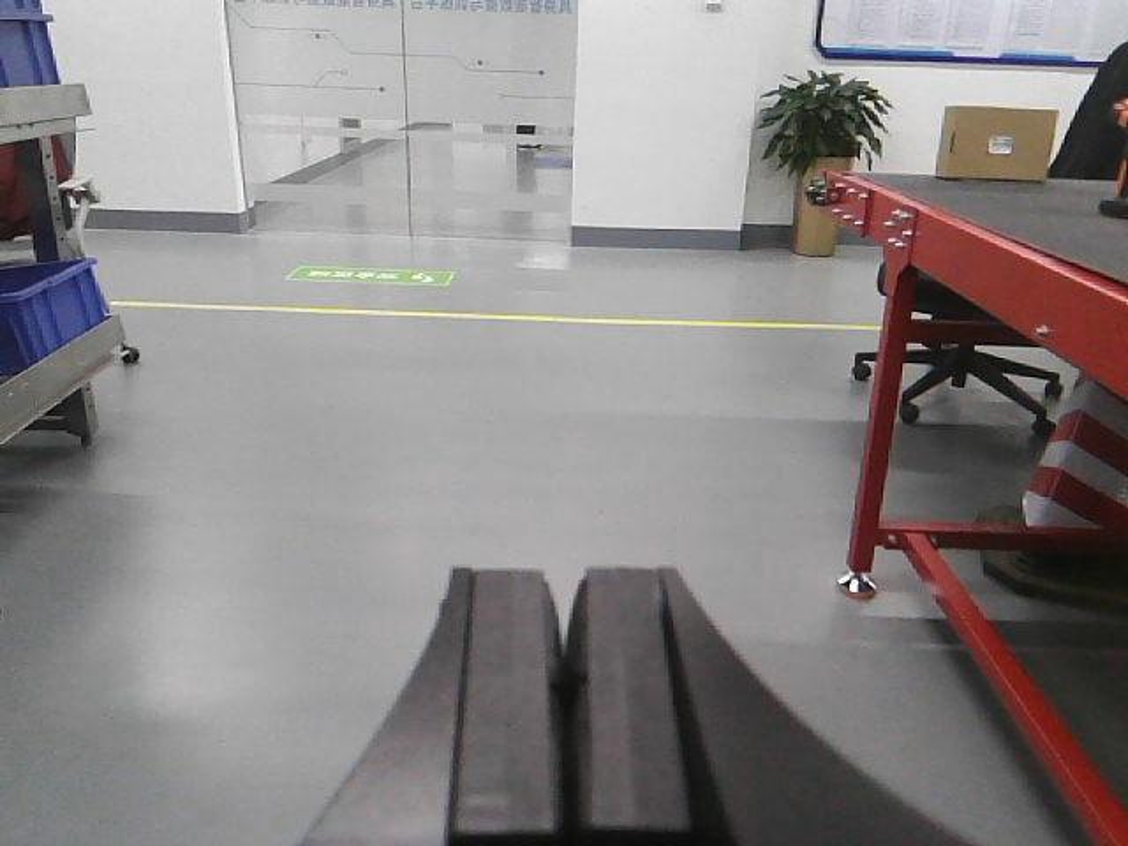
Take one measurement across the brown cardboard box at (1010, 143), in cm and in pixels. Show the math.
Physical span ≈ 23.4 cm
Edges: (941, 140), (1052, 146)
Span in the image = √((1052 - 941)² + (146 - 140)²) = 111 px
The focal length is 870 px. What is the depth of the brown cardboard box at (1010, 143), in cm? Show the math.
Depth = focal length × physical span / span in the image = 870 × 23.4 / 111 = 183.4 cm
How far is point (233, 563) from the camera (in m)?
1.81
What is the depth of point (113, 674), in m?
1.49
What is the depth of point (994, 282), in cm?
128.1
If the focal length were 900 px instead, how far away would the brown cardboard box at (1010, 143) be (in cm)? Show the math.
Depth = focal length × physical span / span in the image = 900 × 23.4 / 111 = 189.7 cm
